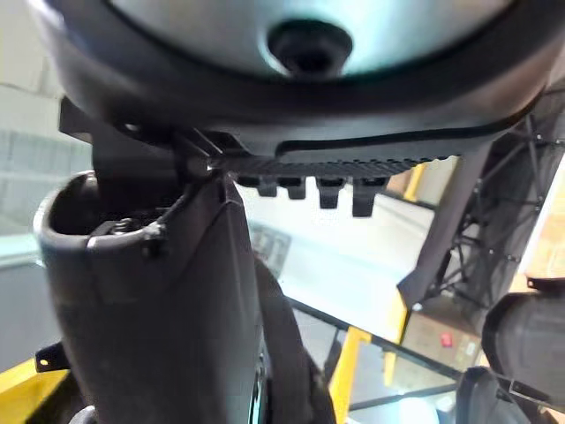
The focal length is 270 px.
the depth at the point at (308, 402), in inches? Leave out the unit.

4.0

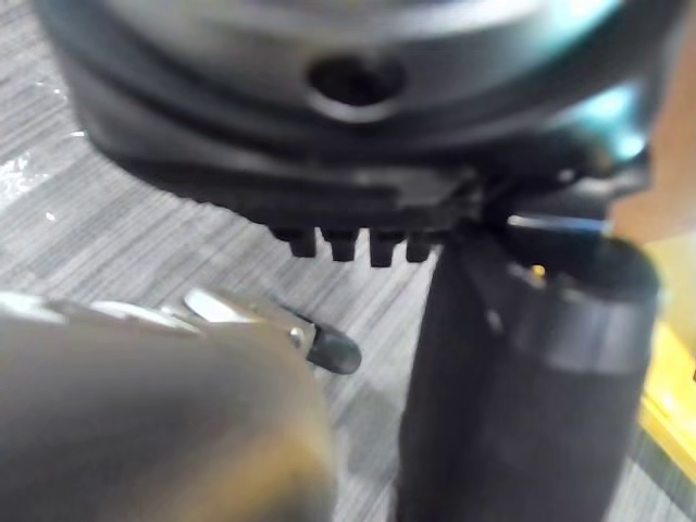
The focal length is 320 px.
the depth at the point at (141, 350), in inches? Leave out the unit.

4.2

